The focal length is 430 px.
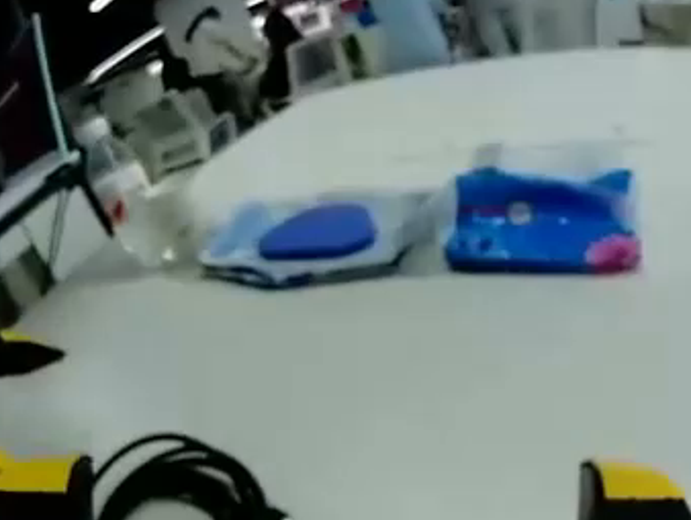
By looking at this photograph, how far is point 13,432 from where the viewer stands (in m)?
0.269

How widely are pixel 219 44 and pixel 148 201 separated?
3.300 meters

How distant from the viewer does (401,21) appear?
2.237 metres

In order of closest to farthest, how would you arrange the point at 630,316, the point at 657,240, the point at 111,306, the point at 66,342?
the point at 630,316
the point at 657,240
the point at 66,342
the point at 111,306

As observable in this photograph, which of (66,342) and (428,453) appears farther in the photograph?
(66,342)

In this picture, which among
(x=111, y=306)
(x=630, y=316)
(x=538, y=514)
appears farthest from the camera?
(x=111, y=306)

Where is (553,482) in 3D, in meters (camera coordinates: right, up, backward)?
(0.085, -0.088, -0.144)

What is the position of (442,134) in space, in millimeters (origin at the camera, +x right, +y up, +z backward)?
(124, 161, -528)

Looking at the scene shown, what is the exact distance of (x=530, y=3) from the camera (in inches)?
54.49

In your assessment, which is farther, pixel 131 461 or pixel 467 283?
pixel 467 283

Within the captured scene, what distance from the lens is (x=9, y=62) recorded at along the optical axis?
53.6cm

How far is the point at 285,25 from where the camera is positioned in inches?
95.91

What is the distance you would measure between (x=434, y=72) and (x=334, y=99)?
0.244 metres

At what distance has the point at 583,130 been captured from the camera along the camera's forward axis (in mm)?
419

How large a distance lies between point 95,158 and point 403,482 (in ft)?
1.403

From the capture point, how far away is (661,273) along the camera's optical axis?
0.214m

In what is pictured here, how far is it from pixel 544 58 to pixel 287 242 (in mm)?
768

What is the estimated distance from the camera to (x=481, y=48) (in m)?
2.369

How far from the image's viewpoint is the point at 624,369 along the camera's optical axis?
17.4 cm

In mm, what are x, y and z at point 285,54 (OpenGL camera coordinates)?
(-360, 1269, -2439)

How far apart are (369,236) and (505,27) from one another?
2507mm

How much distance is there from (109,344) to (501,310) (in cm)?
32.4

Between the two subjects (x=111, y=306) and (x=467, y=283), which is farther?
(x=111, y=306)
